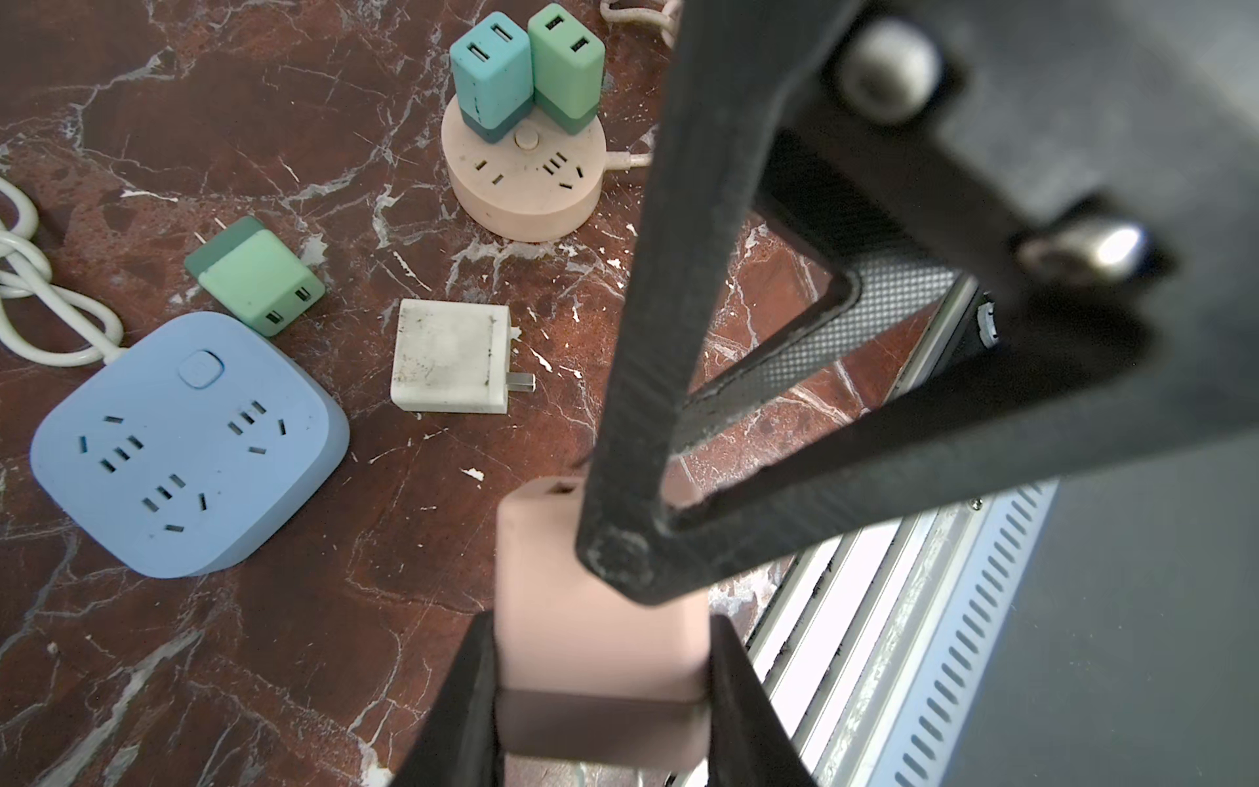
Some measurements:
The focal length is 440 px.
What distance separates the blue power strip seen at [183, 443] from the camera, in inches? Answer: Approx. 7.9 inches.
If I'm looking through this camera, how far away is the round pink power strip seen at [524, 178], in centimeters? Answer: Approx. 27.0 centimeters.
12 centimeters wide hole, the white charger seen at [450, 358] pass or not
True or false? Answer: True.
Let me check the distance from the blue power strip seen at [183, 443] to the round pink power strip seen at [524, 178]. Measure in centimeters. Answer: Approx. 21.2 centimeters.
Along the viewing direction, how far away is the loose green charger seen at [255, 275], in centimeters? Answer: Approx. 22.9 centimeters.
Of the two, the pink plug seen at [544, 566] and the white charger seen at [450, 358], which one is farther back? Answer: The white charger.
